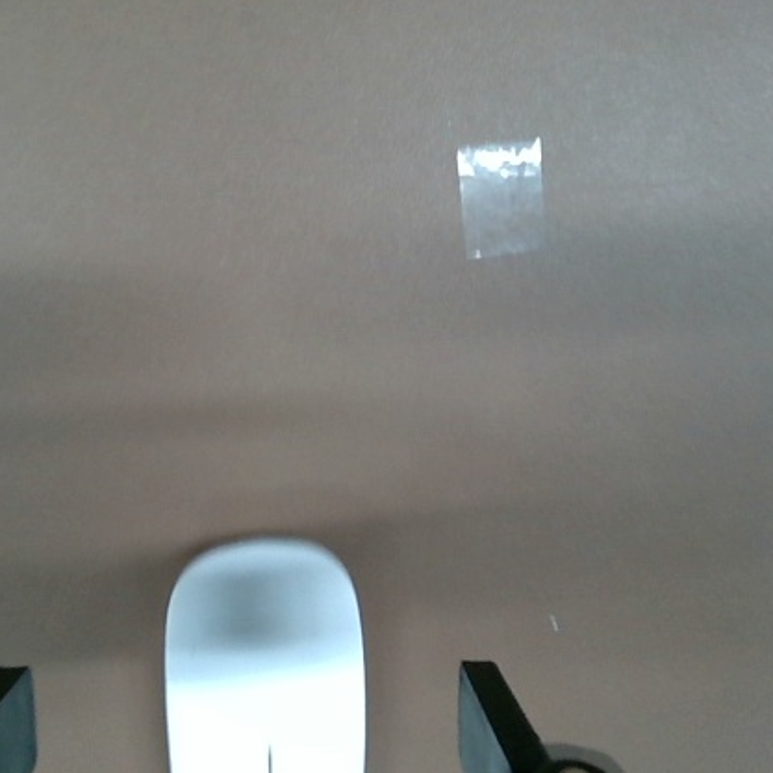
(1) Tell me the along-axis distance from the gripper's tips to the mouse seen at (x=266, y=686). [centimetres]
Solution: 4.6 centimetres along the approach axis.
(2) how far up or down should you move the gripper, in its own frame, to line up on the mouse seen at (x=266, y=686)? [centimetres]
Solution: You'd move 2.5 centimetres down.
